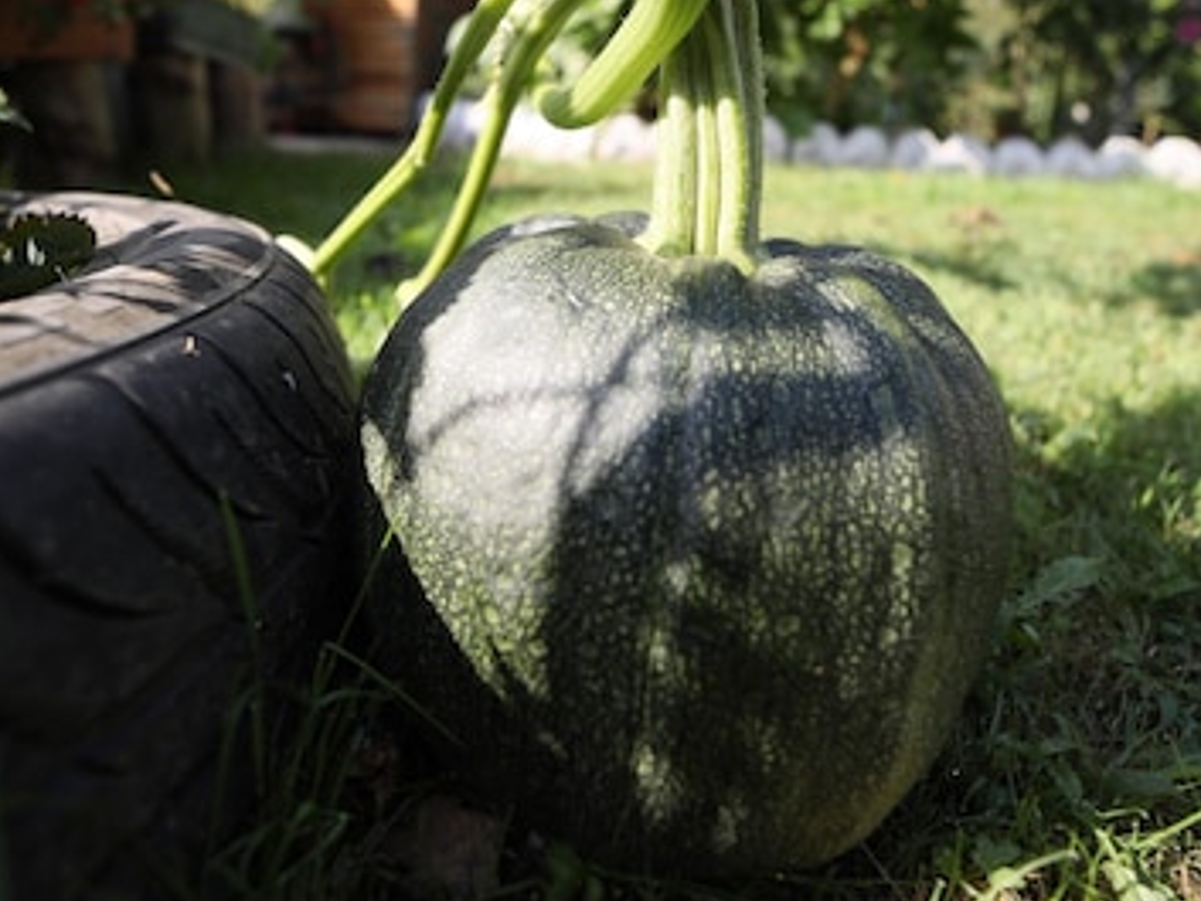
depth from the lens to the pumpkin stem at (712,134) approximately 21.0 in
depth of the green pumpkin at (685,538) approximately 17.6 in
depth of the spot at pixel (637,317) approximately 18.8 in
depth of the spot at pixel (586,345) approximately 18.5 in
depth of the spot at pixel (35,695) approximately 13.2 in
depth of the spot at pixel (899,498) approximately 18.0 in
